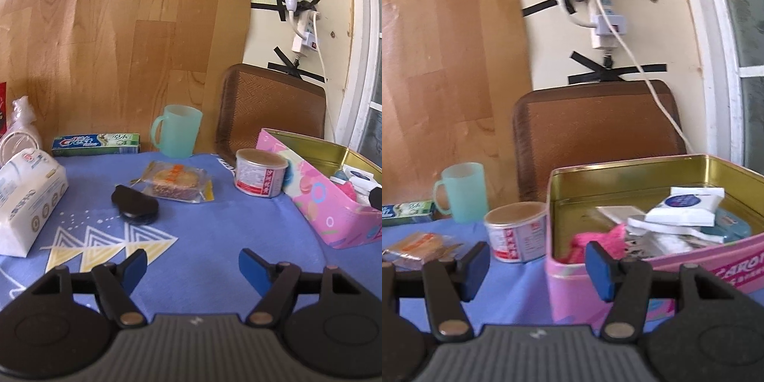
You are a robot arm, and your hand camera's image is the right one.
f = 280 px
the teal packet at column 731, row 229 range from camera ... 27.3 centimeters
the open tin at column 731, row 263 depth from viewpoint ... 20.1 centimeters
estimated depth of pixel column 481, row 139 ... 54.9 centimeters
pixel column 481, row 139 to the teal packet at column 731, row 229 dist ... 48.2 centimeters
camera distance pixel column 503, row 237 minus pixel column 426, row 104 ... -18.2 centimeters
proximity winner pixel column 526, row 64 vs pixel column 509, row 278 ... Pixel column 509, row 278
